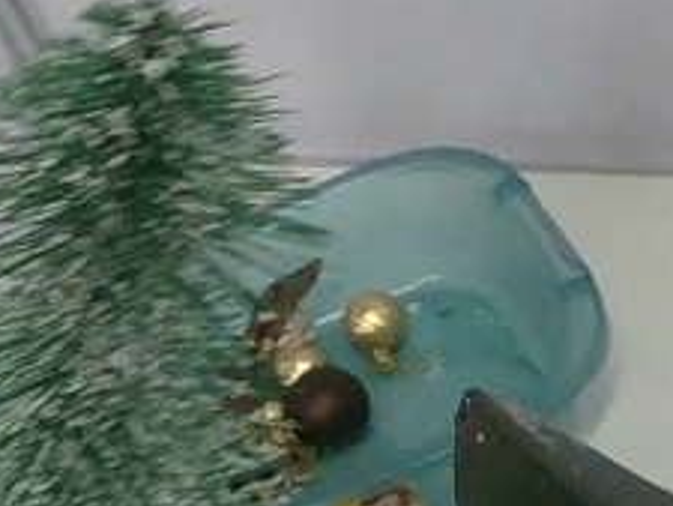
Going from the dark bauble @ [327, 405] to the small gold bauble @ [375, 321], what are the camera-frame left/right, up/down and forward/back distances?

3.5 cm right, 4.4 cm up, 5.0 cm forward

Is the measured width of the dark bauble @ [327, 405] below 6 cm? True or false?

True

